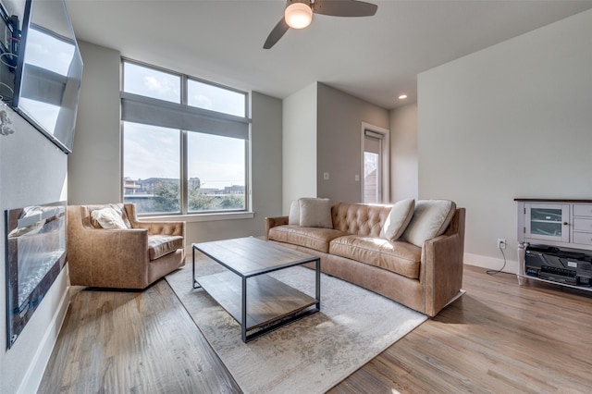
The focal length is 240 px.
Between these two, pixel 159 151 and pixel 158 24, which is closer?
pixel 158 24

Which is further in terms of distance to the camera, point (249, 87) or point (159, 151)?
point (249, 87)

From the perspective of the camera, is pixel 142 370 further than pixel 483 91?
No

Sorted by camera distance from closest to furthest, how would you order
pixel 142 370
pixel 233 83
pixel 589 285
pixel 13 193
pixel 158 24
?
pixel 13 193
pixel 142 370
pixel 589 285
pixel 158 24
pixel 233 83

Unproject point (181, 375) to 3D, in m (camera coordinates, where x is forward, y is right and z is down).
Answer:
(1.30, -0.62, 0.97)

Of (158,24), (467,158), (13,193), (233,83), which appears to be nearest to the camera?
(13,193)

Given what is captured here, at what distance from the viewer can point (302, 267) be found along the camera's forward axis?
10.2 ft

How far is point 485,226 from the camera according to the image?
3.09 metres

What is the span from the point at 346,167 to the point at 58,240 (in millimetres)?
4017

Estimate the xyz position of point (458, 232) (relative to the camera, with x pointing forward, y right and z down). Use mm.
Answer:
(2195, 1485, 326)

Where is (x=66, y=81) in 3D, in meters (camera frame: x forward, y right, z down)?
(1.64, -1.57, -0.79)

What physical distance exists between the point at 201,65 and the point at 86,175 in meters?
2.10

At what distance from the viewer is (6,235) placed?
0.97m

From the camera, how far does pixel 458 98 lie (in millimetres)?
3303

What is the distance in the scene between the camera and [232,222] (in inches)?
167

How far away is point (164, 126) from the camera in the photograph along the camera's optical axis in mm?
3604

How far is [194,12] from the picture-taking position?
243cm

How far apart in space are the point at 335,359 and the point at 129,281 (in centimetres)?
207

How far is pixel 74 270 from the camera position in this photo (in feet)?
7.67

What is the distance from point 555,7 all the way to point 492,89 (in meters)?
0.83

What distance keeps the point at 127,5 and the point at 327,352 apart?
3.48 metres

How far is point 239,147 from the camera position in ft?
14.6

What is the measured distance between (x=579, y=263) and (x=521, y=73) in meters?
2.14
